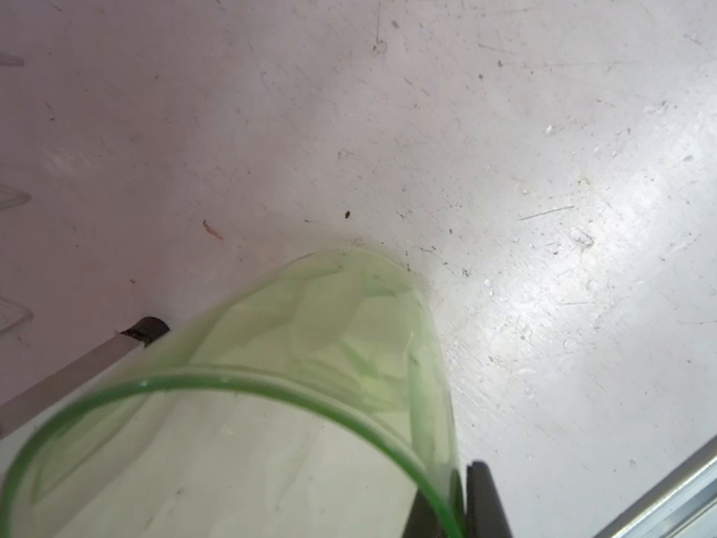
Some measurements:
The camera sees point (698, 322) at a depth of 14.7 centimeters.
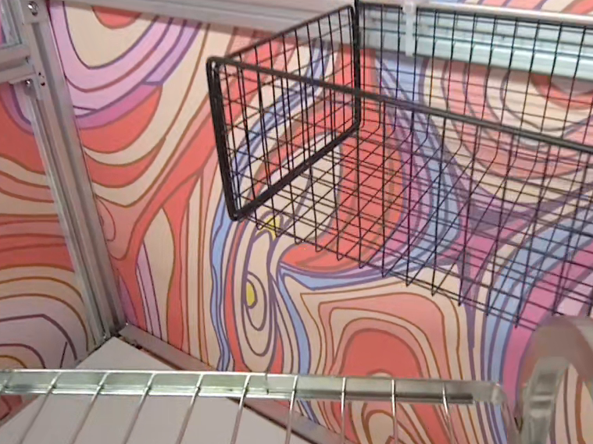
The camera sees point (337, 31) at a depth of 37.7 centimeters.
